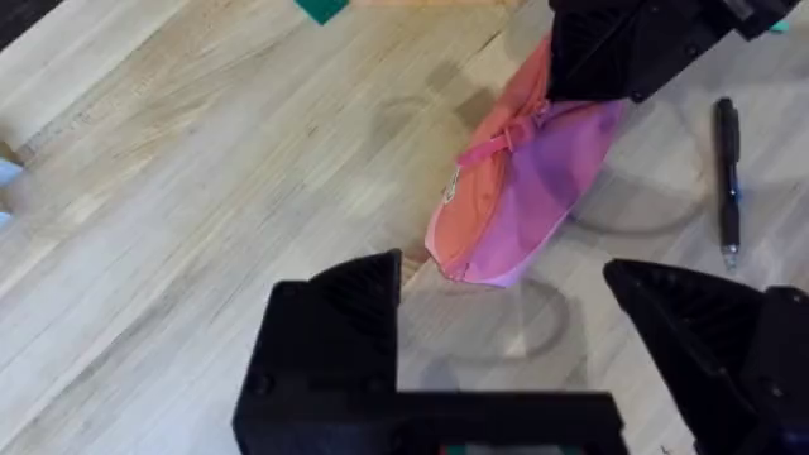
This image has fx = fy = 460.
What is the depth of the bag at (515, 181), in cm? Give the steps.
Actual size ≈ 14.8 cm
Edge pixels: (450, 277), (572, 101)
Size in the image = sqrt((572 - 450)^2 + (277 - 101)^2) = 214 px
Depth = focal length * actual size / size in the image = 460 * 14.8 / 214 = 31.8 cm
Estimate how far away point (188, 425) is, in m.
0.34
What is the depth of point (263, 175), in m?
0.38
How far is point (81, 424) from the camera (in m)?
0.34
